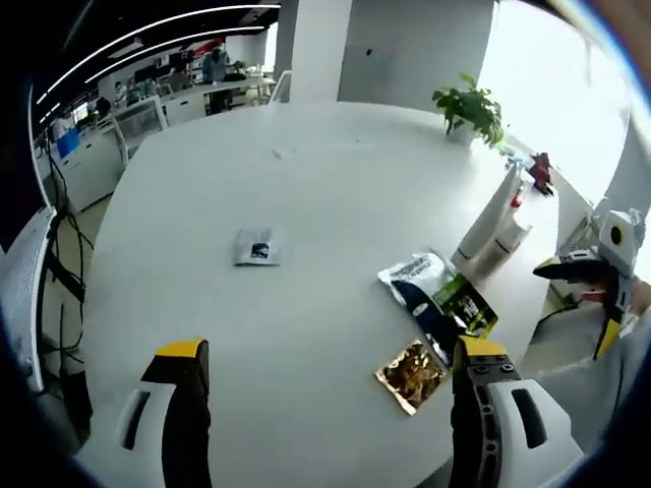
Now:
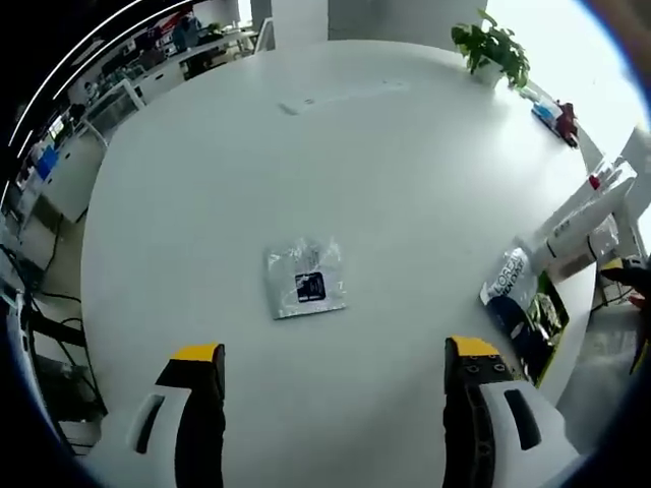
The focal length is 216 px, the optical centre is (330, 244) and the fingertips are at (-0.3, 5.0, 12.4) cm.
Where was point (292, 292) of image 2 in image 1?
[249, 251]
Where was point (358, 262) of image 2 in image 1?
[293, 243]
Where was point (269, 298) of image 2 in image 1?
[234, 254]
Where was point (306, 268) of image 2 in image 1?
[260, 240]
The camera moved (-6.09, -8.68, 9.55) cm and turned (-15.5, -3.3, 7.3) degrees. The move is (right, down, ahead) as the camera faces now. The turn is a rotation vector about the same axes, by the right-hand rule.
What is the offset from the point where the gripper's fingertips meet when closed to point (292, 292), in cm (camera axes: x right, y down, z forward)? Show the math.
Match in image 1: (249, 251)
Lens distortion: small
Without the rotation = (249, 251) rotated by (15.5, 3.3, -7.3) degrees = (259, 202)
Disparity in y = 202 - 292 = -90 px
Pixels from centre = 202 - 244 = -42 px
Depth = (focal length · move down - pixels from centre · move ahead) / disparity = (216 · (-8.68) - (-42) · 9.55) / (-90) = (-1874.88 - (-401.1)) / (-90) = -1473.78 / (-90) = 16.4 cm
Right of the camera = (x - centre x) · depth / focal length = (292 - 330) · 16.4 / 216 = -2.9 cm
Down from the camera = (y - centre y) · depth / focal length = (292 - 244) · 16.4 / 216 = 3.6 cm
Offset = (right, down, depth) - fingertips = (-2.9, 3.6, 16.4) - (-0.3, 5.0, 12.4) = (-2.6, -1.4, 4.0) cm
Is that point where the fingertips would close? no
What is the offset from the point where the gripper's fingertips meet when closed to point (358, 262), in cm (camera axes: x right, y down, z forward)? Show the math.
Match in image 1: (293, 243)
Lens distortion: small
Without the rotation = (293, 243) rotated by (15.5, 3.3, -7.3) degrees = (301, 188)
Disparity in y = 188 - 262 = -74 px
Pixels from centre = 188 - 244 = -56 px
Depth = (focal length · move down - pixels from centre · move ahead) / disparity = (216 · (-8.68) - (-56) · 9.55) / (-74) = (-1874.88 - (-534.8)) / (-74) = -1340.08 / (-74) = 18.1 cm
Right of the camera = (x - centre x) · depth / focal length = (358 - 330) · 18.1 / 216 = 2.3 cm
Down from the camera = (y - centre y) · depth / focal length = (262 - 244) · 18.1 / 216 = 1.5 cm
Offset = (right, down, depth) - fingertips = (2.3, 1.5, 18.1) - (-0.3, 5.0, 12.4) = (2.6, -3.5, 5.7) cm
Is that point where the fingertips would close? no
